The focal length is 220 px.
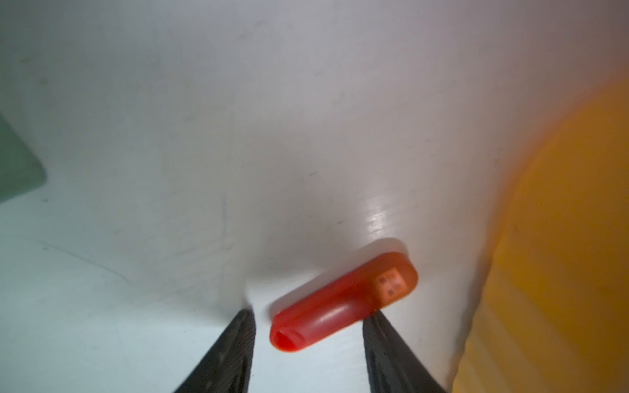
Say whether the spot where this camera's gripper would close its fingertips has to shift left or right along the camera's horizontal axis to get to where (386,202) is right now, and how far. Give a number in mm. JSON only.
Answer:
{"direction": "right", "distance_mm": 25}

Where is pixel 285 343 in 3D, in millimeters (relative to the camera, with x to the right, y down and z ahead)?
(-11, 58, 92)

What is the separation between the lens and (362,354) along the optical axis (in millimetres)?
108

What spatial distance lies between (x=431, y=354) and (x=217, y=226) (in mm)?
118

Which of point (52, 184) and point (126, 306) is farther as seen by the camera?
point (126, 306)

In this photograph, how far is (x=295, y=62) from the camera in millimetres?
54

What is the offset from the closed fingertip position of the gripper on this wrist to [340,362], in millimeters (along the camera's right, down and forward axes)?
(14, 28, 15)

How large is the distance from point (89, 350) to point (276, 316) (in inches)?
3.43

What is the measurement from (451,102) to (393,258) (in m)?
0.050

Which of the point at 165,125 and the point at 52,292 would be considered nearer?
the point at 165,125

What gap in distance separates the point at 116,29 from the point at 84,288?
0.287 ft

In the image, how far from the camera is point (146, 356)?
0.103m

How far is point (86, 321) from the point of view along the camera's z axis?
0.301 ft

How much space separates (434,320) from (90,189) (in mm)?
139

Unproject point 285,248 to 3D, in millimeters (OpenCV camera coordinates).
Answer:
(-10, 18, 80)

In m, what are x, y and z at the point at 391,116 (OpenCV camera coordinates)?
(0.022, -0.020, 0.061)

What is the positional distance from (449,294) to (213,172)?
4.03 inches

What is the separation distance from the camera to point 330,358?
0.108 metres

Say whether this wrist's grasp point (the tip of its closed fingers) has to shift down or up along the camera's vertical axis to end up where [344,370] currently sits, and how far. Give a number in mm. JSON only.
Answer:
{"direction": "down", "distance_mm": 34}

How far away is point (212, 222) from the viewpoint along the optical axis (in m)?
0.075

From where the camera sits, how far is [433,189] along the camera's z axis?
0.235 ft

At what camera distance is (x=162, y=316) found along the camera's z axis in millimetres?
92

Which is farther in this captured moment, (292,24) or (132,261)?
(132,261)

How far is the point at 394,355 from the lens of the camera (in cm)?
6.7

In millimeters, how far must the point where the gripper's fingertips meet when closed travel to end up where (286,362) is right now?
33
